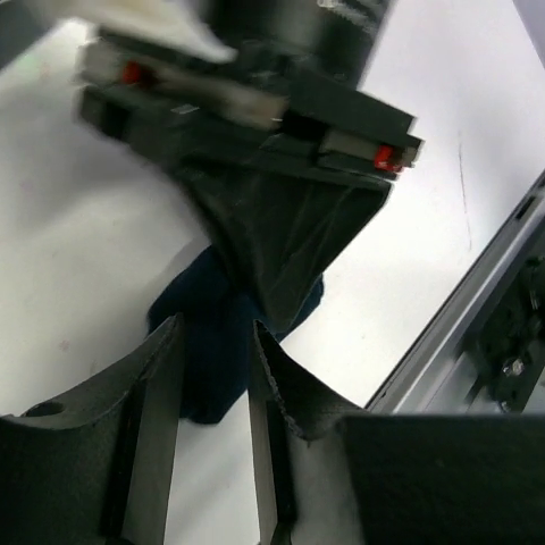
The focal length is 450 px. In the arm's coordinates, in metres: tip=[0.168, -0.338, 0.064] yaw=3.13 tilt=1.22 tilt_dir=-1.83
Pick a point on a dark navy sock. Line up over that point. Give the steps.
Dark navy sock: pixel (219, 312)
Where the gripper would land: (153, 342)
Gap right in the image ≈ 0.024 m
Gap up in the image ≈ 0.012 m
Image right, in the arm's axes = (cos(yaw), sin(yaw)) = (cos(3.13), sin(3.13)) = (-1.000, 0.012)
Image up, in the arm's axes = (-sin(yaw), cos(yaw)) = (-0.012, -1.000)
Move = gap right * image right + gap up * image up = 0.024 * (-1.000, 0.012) + 0.012 * (-0.012, -1.000) = (-0.024, -0.012) m
New position = tip + move = (0.168, -0.338) + (-0.024, -0.012) = (0.144, -0.350) m
Length of the move = sqrt((-0.024)^2 + (-0.012)^2) = 0.027 m
Already lined up (within 0.02 m)? 0.027 >= 0.02, so no
